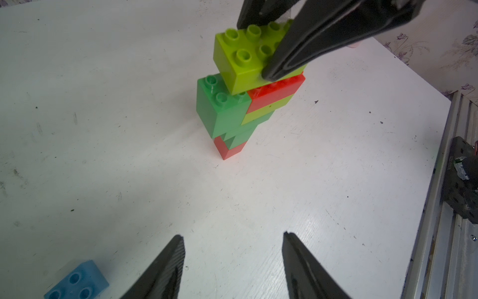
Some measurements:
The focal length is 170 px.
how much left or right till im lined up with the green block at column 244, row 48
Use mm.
5 millimetres right
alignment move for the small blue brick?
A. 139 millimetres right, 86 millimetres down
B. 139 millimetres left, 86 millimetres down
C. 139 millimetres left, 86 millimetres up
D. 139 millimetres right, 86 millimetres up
B
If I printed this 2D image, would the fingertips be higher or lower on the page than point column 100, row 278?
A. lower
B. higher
B
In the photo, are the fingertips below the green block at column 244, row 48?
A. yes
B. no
A
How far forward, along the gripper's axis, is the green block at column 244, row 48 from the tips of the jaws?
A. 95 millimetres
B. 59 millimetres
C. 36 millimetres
B
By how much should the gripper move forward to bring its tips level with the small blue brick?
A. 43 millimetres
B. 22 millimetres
B
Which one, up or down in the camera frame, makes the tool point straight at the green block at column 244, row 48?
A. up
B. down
A
